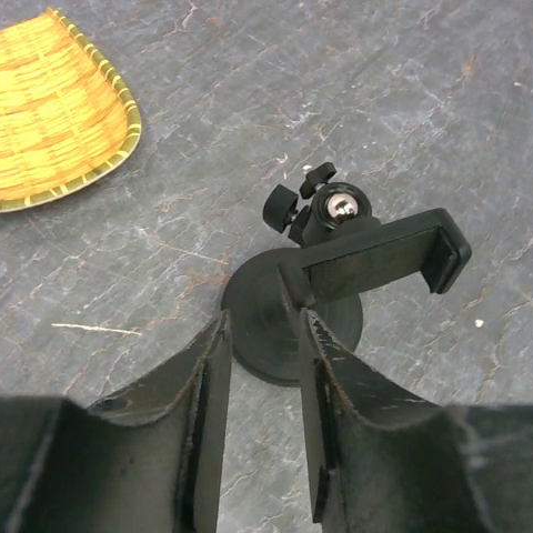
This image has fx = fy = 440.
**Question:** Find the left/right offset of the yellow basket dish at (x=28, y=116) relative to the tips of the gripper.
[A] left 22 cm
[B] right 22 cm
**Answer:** A

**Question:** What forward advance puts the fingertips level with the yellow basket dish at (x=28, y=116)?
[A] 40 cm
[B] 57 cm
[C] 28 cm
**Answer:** C

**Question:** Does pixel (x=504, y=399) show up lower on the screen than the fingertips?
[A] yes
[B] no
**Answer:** A

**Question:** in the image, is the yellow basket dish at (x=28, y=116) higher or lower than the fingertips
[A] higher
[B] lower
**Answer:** A

